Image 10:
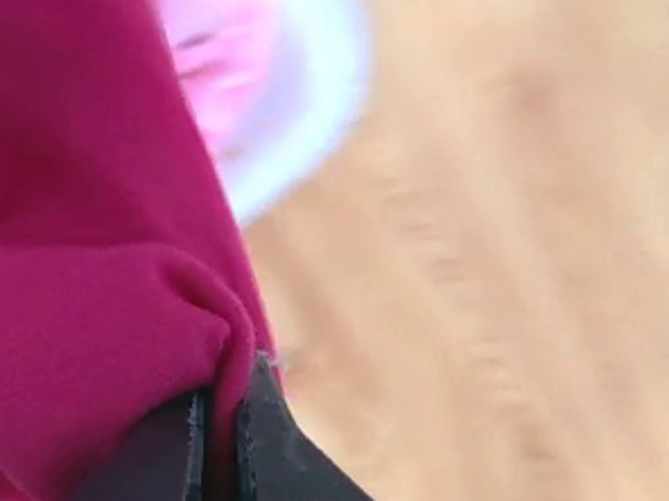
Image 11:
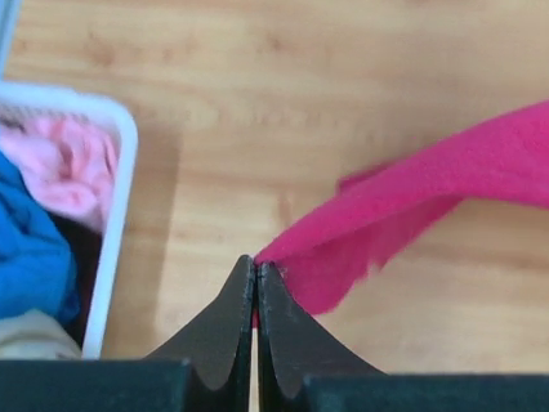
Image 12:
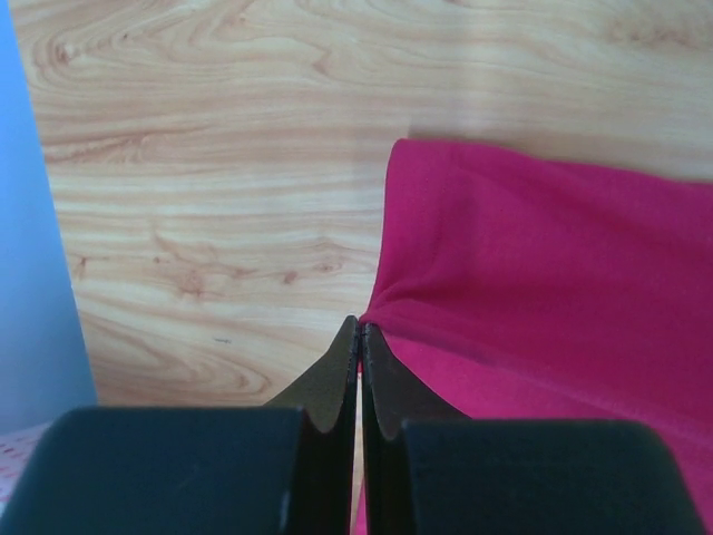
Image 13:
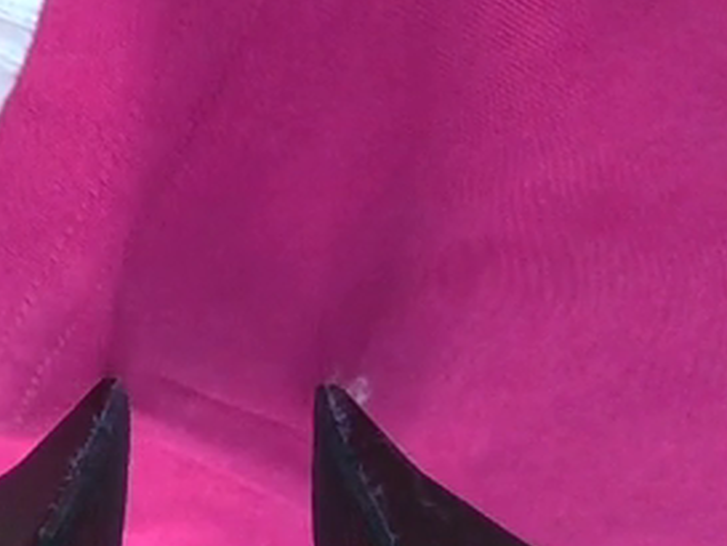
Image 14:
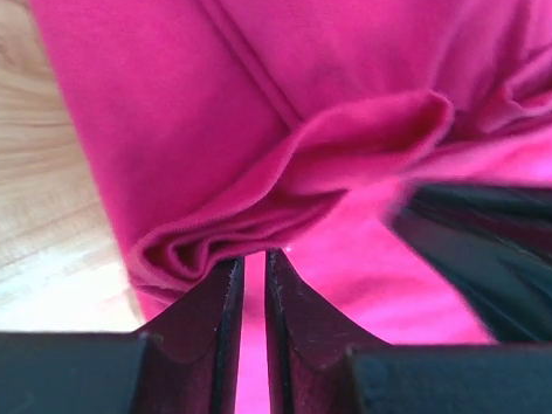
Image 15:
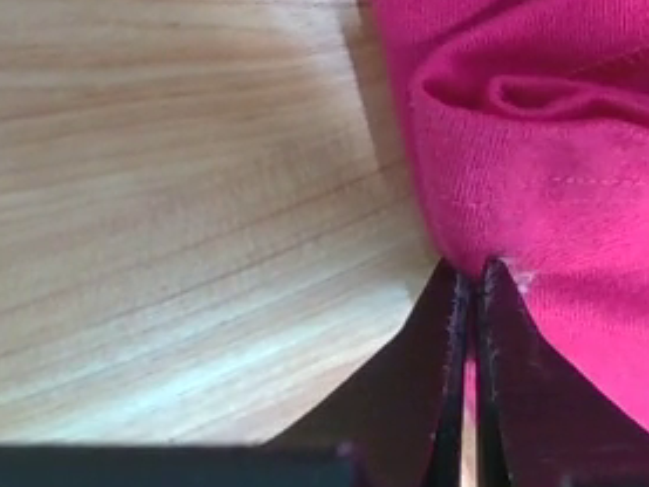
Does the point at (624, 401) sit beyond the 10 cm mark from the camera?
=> yes
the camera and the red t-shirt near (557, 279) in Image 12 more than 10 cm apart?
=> yes
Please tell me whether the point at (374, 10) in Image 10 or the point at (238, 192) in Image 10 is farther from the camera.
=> the point at (374, 10) in Image 10
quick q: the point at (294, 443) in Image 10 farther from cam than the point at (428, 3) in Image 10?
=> no
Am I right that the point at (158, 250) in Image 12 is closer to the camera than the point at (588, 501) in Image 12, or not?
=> no
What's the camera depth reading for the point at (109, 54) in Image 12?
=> 22.6 cm
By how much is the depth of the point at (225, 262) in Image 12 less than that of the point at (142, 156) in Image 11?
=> 27.4 cm
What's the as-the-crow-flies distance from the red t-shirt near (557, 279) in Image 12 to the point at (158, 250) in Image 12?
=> 21.2 cm
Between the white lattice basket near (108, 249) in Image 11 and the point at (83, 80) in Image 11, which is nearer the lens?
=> the white lattice basket near (108, 249) in Image 11
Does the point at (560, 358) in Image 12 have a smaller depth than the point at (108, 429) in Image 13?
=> no
